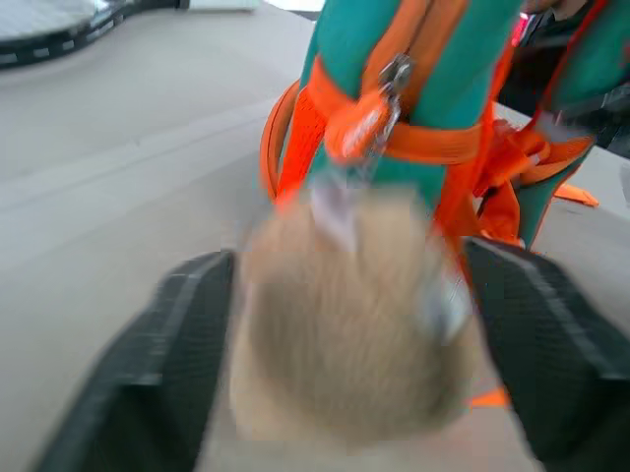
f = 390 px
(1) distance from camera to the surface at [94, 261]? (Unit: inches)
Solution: Estimated at 7.4 inches.
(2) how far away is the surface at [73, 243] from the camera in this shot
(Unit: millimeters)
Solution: 192 millimeters from the camera.
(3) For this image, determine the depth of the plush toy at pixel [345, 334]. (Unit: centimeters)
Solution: Close to 9.1 centimeters.
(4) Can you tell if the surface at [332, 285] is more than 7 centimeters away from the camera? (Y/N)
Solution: Y
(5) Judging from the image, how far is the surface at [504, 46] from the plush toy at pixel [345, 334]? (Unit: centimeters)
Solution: Estimated: 10.7 centimeters.
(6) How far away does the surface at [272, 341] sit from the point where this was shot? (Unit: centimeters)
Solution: Looks like 9.4 centimeters.
